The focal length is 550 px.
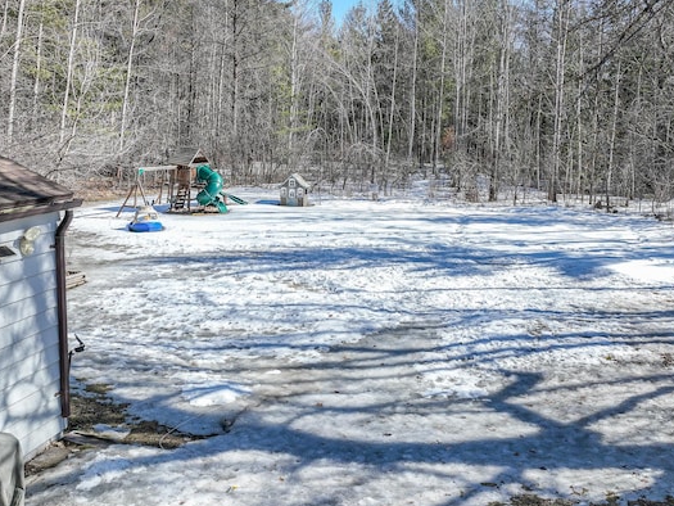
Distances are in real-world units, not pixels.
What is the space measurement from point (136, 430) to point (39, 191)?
7.02 ft

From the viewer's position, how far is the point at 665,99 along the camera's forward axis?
7.70m

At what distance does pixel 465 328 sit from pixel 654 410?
2775mm

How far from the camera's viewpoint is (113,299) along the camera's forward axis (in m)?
8.85

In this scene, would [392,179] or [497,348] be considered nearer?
[497,348]

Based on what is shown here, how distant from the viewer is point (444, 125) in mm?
42537

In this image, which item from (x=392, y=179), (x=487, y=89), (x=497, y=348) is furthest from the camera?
(x=487, y=89)

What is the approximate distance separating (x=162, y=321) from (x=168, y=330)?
15.9 inches

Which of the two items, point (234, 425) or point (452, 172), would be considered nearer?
point (234, 425)

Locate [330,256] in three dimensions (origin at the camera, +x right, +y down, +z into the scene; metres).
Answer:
(-0.13, 0.06, 12.29)

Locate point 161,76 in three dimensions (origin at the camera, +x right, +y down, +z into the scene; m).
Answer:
(-10.27, -10.36, 32.69)

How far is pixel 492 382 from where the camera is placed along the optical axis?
6008 mm

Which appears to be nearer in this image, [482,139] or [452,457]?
[452,457]

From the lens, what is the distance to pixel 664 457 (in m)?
4.34

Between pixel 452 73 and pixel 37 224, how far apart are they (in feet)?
107

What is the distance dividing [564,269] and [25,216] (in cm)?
968

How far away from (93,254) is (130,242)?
4.80 feet

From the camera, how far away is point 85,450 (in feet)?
14.9

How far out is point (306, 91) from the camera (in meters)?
35.4

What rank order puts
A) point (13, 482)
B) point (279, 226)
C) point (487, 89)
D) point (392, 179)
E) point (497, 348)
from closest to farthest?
1. point (13, 482)
2. point (497, 348)
3. point (279, 226)
4. point (392, 179)
5. point (487, 89)

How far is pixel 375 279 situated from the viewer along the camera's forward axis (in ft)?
34.1

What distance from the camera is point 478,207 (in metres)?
21.4

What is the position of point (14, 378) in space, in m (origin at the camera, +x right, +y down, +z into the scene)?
(-2.34, 0.91, 4.19)
